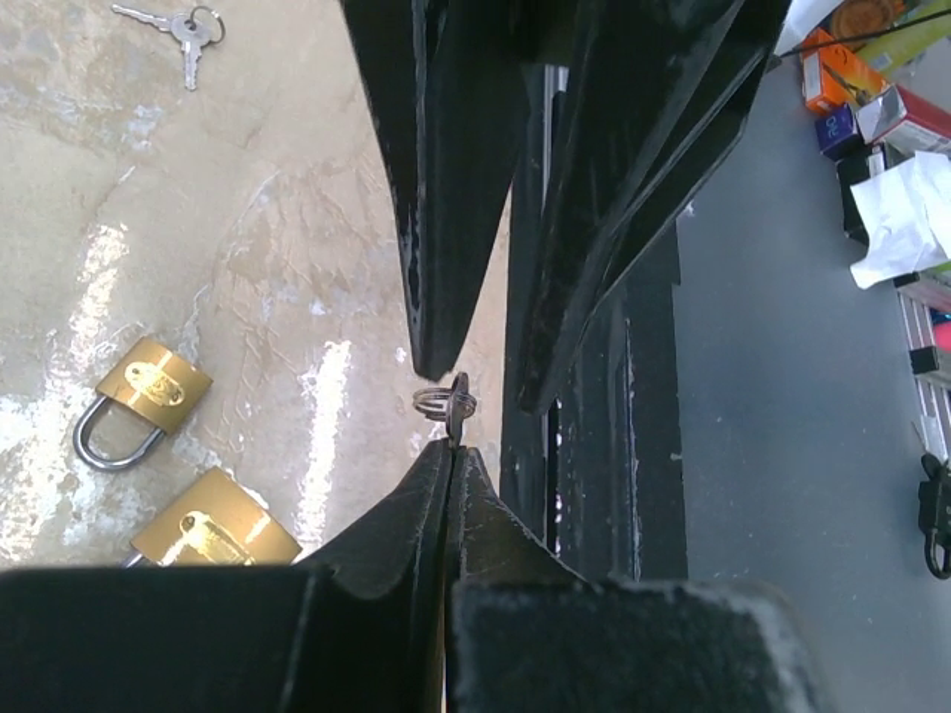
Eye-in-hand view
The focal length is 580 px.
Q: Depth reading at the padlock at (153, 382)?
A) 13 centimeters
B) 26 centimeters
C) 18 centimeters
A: B
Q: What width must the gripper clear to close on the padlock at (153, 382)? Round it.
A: 3 centimeters
